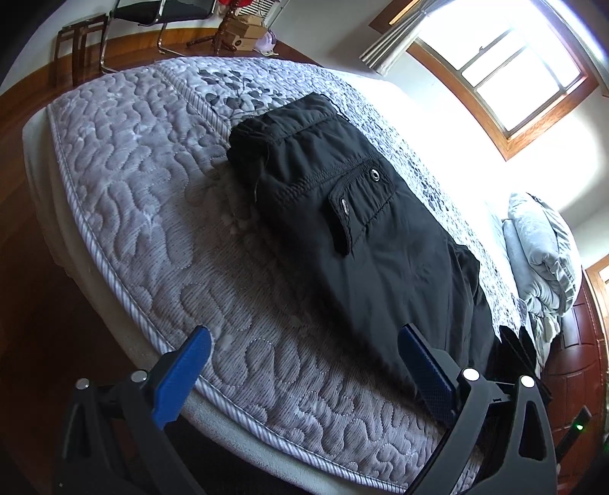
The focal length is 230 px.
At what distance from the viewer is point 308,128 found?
0.606 feet

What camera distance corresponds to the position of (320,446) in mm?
136

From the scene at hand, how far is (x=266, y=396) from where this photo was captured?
13.6cm

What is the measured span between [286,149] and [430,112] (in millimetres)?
2144

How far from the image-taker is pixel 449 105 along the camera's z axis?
4.666 ft

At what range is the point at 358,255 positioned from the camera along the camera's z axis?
0.178 m

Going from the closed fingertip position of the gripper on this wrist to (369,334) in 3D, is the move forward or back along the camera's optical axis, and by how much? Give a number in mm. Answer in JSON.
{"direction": "forward", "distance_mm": 25}

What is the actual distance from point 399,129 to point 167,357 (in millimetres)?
841

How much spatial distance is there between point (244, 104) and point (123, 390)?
30.2cm

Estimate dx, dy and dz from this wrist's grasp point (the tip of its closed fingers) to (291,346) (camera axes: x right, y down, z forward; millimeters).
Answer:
(-9, 27, 29)

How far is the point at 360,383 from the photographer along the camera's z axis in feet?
0.572

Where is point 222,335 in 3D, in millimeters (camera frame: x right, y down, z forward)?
(-53, 49, 140)

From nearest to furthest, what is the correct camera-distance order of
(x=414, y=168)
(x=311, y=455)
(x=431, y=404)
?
(x=431, y=404), (x=311, y=455), (x=414, y=168)

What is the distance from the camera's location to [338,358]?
17.6cm

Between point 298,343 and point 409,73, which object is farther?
point 409,73

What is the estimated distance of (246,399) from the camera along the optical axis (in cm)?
13.0

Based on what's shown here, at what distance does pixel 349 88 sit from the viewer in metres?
0.593

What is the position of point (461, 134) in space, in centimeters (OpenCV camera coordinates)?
(139.7, -110.7, 151.5)

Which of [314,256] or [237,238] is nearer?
[314,256]

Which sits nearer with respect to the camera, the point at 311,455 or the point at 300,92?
the point at 311,455

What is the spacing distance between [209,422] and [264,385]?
4.6 centimetres

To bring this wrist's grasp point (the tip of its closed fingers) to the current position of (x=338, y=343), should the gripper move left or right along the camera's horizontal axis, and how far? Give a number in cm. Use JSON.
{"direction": "right", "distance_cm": 2.9}

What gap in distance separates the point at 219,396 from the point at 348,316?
10.0cm

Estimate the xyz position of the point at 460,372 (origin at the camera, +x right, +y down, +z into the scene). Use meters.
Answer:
(0.057, 0.041, 0.064)

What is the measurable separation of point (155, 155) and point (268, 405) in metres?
0.216

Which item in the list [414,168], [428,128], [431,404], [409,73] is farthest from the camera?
[409,73]

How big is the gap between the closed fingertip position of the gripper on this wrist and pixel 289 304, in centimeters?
4.6
